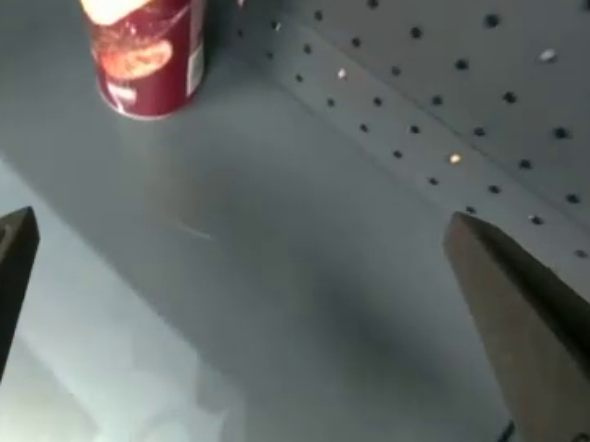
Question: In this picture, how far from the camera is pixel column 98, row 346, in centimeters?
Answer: roughly 27.0 cm

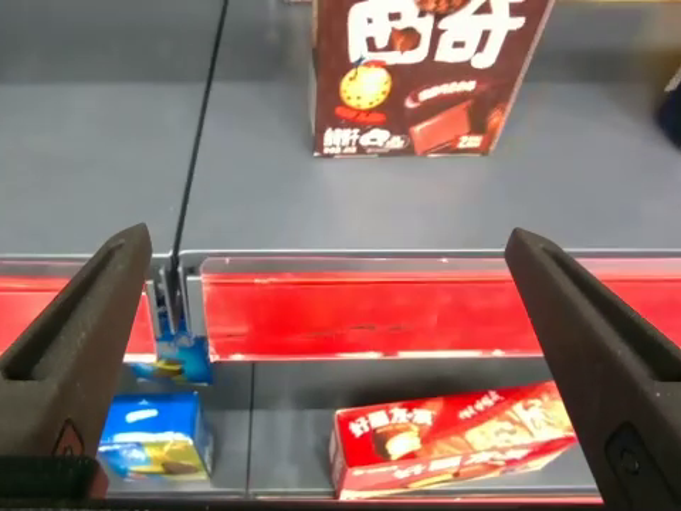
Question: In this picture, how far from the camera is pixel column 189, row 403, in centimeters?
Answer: roughly 43.7 cm

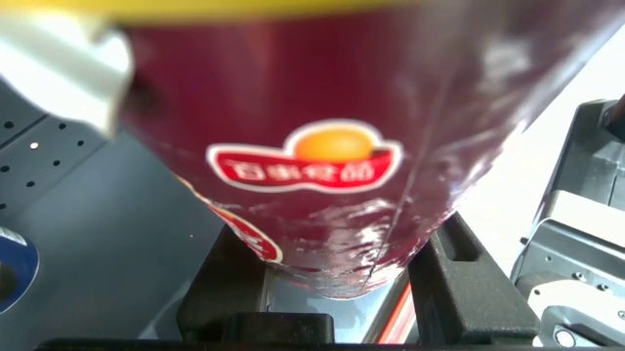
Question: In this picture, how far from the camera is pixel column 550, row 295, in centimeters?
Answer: roughly 33.8 cm

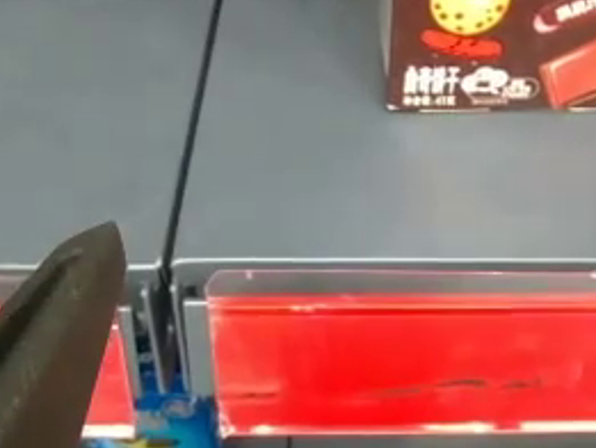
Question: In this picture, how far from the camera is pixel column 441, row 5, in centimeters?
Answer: roughly 20.6 cm

